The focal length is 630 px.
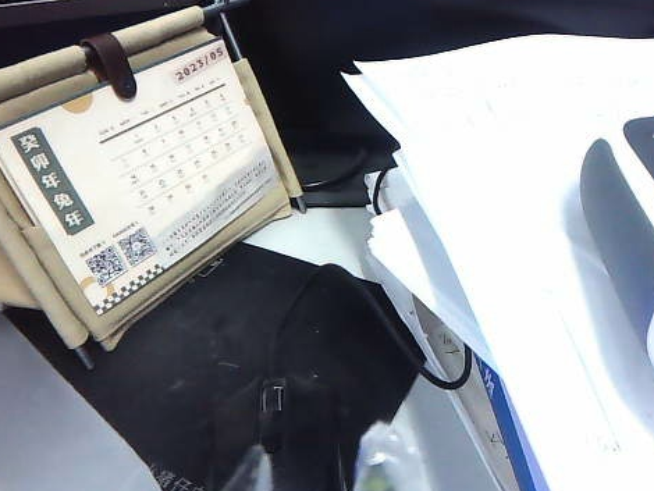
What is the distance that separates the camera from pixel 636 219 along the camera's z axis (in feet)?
0.629

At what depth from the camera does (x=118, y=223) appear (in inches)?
15.30

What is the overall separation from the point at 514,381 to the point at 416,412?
148 mm

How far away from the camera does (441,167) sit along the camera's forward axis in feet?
0.991

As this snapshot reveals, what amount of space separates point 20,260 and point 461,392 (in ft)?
0.801

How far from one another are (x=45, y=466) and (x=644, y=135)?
1.008 feet

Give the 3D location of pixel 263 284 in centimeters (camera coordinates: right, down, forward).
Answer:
(-4.2, 2.6, 43.1)

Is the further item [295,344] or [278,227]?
[278,227]

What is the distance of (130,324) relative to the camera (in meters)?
0.403

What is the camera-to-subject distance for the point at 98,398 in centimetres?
35.9

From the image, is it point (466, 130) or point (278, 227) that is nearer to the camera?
point (466, 130)

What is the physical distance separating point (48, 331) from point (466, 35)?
35.0cm

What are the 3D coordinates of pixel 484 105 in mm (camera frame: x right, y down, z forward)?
(85, -76, 332)

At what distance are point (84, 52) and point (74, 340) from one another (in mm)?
164

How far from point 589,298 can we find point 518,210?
5.8cm

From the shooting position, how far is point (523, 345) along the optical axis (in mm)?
210

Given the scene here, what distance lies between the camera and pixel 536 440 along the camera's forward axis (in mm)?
182

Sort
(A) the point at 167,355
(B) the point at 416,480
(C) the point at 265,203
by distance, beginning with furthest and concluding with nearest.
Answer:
(C) the point at 265,203 > (A) the point at 167,355 > (B) the point at 416,480

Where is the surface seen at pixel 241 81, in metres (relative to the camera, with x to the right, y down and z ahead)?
(-0.062, -0.120, 0.460)

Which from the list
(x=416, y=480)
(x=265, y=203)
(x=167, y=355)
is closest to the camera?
(x=416, y=480)

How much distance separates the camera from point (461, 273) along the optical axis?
0.247 m

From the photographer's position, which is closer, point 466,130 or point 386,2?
point 466,130

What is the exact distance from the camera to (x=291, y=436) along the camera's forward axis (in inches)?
11.80
